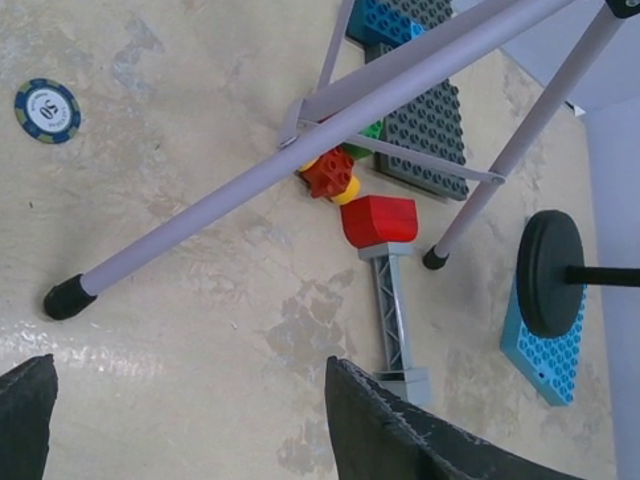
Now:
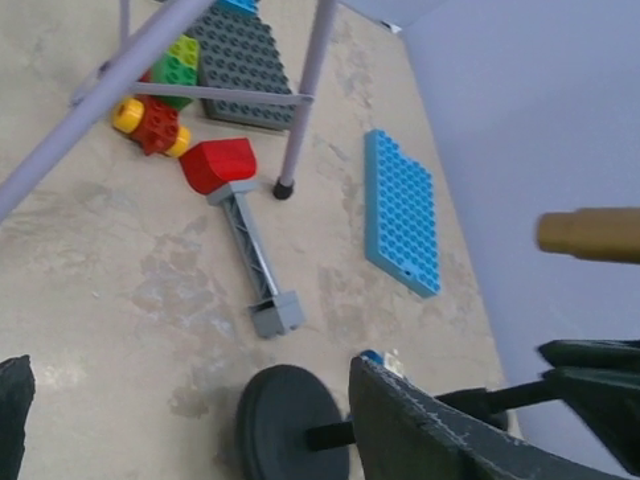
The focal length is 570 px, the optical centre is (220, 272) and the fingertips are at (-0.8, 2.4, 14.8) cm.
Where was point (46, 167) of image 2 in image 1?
[242, 199]
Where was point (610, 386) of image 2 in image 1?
out of view
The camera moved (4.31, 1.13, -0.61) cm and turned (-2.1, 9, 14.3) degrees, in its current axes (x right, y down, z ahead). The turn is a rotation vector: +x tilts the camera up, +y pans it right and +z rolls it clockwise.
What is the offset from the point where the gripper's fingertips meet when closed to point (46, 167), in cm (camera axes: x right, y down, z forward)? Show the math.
In image 1: (242, 199)
Lens distortion: small
With the camera's turn undone = (242, 199) rotated by (2.1, -9, -14.3) degrees = (131, 185)
Parallax in x = 131 - 46 = 85 px
Pixels from centre = 131 - 220 = -89 px
Depth = (focal length × move right - pixels from centre × move ahead) / parallax = (570 × 4.31 - (-89) × (-0.61)) / 85 = (2456.7 - 54.29) / 85 = 2402.41 / 85 = 28.3 cm
Right of the camera = (x - centre x) × depth / focal length = (46 - 220) × 28.3 / 570 = -8.6 cm
Down from the camera = (y - centre y) × depth / focal length = (167 - 272) × 28.3 / 570 = -5.2 cm
Offset = (right, down, depth) - fingertips = (-8.6, -5.2, 28.3) - (-0.8, 2.4, 14.8) = (-7.8, -7.6, 13.5) cm
Between the fingers? no
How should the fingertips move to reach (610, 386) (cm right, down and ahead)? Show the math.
In image 1: out of view, so can't triangulate
Depth ≈ 27.7 cm
Right of the camera ≈ 19.2 cm
Down from the camera ≈ 5.6 cm
Offset = (right, down, depth) - fingertips = (19.2, 5.6, 27.7) - (-0.8, 2.4, 14.8) = (20.0, 3.2, 12.9) cm
Between the fingers? no
